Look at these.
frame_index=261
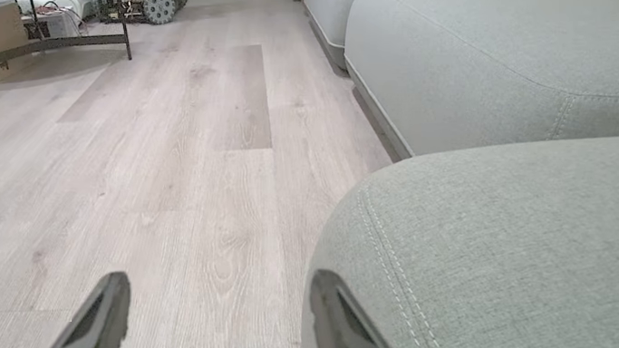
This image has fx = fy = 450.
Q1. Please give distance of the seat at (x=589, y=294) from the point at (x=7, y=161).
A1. about 140.5 centimeters

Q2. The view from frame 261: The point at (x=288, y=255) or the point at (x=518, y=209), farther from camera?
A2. the point at (x=288, y=255)

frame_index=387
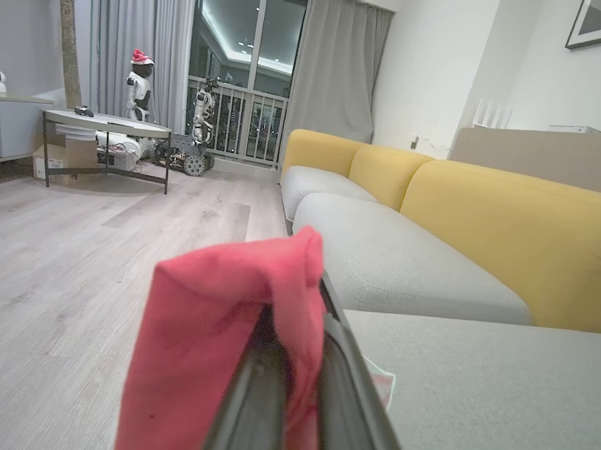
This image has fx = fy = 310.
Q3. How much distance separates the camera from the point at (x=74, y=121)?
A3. about 190.9 centimeters

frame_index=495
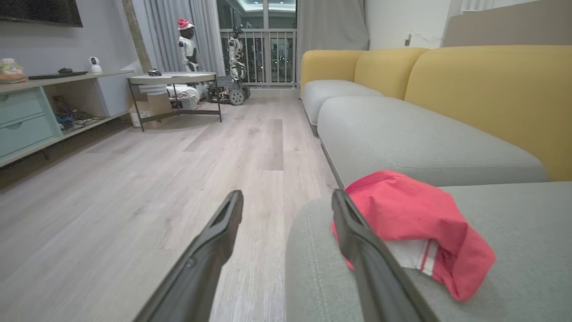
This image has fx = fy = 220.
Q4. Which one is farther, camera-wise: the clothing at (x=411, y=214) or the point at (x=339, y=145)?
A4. the point at (x=339, y=145)

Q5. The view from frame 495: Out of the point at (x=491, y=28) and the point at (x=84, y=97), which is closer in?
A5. the point at (x=491, y=28)

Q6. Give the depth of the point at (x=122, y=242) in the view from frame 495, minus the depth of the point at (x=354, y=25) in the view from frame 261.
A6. -70.1 centimeters

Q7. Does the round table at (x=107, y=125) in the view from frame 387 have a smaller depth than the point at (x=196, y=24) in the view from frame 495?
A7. yep

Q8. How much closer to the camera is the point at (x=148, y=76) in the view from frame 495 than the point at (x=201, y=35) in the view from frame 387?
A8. 164.6 centimeters

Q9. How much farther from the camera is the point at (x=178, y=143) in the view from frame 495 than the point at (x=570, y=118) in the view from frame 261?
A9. 122.7 centimeters

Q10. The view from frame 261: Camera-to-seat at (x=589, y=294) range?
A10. about 25.7 centimeters

